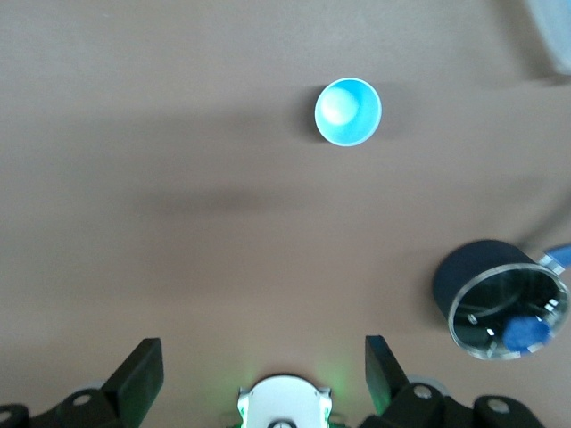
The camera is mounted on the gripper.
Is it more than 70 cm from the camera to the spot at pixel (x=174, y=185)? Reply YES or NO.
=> NO.
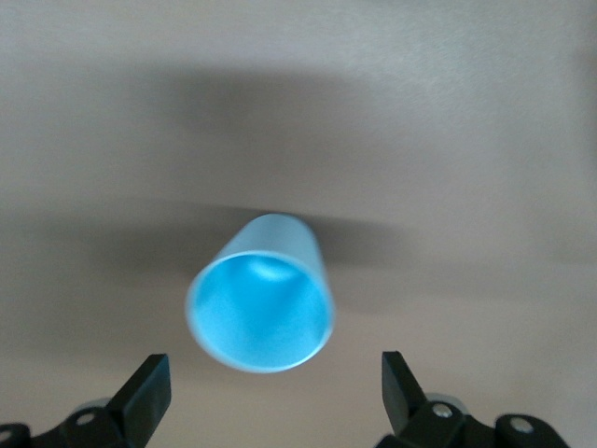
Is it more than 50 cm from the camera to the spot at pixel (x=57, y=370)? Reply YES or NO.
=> NO.
